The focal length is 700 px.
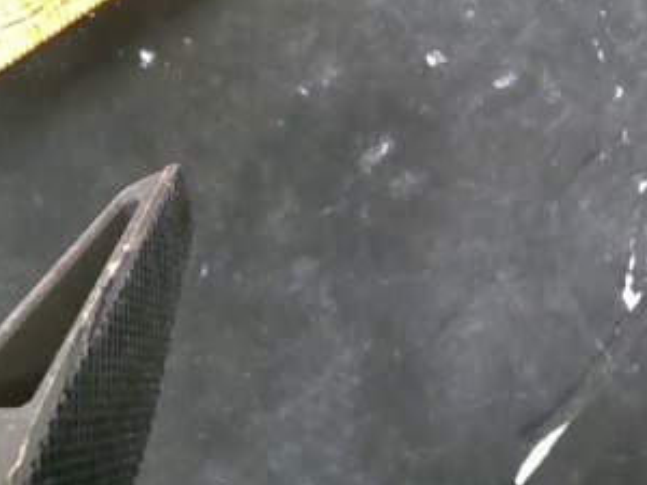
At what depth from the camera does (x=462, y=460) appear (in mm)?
239

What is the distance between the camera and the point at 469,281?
9.87 inches

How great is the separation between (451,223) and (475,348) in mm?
46

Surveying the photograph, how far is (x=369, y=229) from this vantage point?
251mm

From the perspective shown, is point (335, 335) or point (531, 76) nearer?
point (335, 335)

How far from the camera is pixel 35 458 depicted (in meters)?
0.069

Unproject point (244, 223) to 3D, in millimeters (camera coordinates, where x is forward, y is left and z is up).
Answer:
(247, 27, 7)

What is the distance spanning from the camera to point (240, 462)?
23.2 cm

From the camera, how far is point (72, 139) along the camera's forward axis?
247 millimetres

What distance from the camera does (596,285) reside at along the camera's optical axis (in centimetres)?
25.5

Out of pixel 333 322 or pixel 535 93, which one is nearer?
pixel 333 322

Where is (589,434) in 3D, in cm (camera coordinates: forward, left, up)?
(24.5, -9.6, -6.9)

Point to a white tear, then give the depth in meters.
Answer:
(632,287), 0.256 meters

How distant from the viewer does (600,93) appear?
270mm

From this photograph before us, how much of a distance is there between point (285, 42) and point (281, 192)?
5.9cm

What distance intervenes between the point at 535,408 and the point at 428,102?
0.392ft

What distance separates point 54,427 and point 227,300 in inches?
6.63

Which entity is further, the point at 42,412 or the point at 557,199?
the point at 557,199
